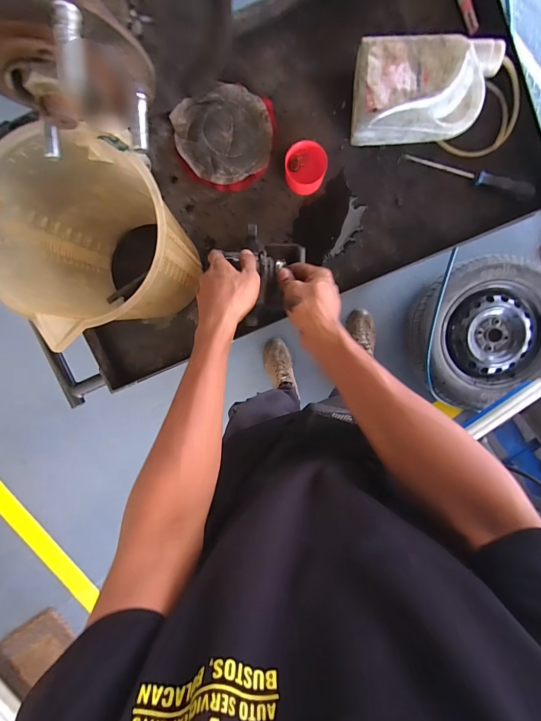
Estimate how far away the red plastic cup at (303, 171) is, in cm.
57.6
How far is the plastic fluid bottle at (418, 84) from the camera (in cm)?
53.3
